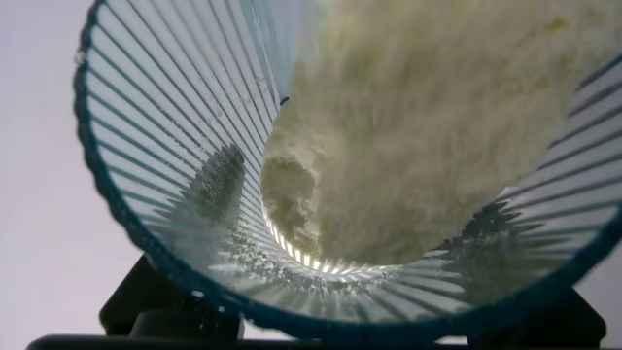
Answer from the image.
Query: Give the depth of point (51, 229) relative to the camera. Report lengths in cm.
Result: The depth is 30.6 cm.
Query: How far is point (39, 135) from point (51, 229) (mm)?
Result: About 93 mm, straight-line.
